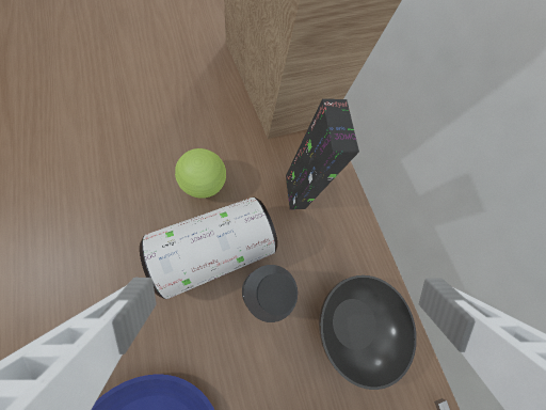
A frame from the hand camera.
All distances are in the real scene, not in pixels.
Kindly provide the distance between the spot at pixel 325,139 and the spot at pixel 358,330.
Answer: Roughly 0.221 m.
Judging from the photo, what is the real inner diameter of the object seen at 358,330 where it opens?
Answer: Roughly 0.101 m.
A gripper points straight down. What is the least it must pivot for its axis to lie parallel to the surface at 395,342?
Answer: Roughly 41°.
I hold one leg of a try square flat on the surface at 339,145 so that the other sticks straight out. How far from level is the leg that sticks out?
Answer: Roughly 87°.
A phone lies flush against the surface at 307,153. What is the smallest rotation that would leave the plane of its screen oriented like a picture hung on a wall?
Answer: Roughly 0°.
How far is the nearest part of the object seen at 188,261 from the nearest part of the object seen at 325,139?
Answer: Roughly 0.043 m.
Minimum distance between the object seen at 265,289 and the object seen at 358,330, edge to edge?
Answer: Roughly 0.037 m.
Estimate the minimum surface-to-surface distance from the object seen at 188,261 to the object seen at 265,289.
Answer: Roughly 0.008 m.
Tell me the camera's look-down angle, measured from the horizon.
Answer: Roughly 69°.
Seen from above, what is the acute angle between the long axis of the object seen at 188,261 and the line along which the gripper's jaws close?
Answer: Roughly 24°.
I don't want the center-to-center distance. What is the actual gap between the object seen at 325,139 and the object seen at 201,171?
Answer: Roughly 0.079 m.
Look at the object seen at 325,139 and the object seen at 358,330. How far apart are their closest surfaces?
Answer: Roughly 0.094 m.
